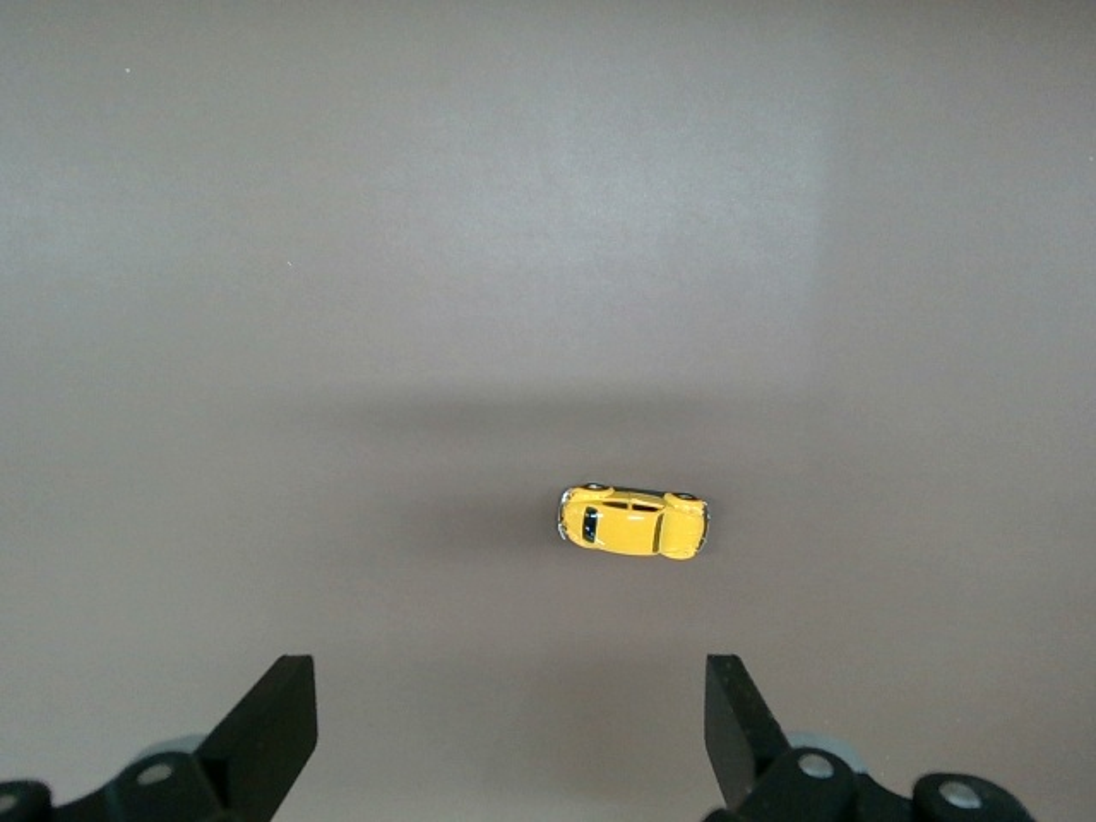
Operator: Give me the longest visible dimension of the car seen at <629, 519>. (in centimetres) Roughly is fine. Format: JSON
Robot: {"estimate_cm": 11}
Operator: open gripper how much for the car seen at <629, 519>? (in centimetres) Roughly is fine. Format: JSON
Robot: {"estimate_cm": 5}
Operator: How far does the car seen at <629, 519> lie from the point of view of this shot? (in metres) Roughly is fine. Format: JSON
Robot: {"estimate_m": 0.47}
